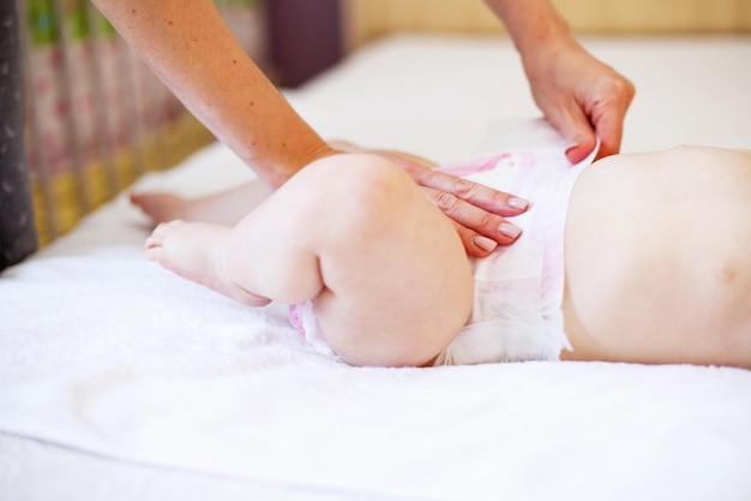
[INFO] d(the white diaper seen at (510,268), the surface at (715,285)): 15 centimeters.
[INFO] the white diaper seen at (510,268) depth value: 93 centimeters.
[INFO] camera-to-surface at (696,327) distance: 88 centimeters.
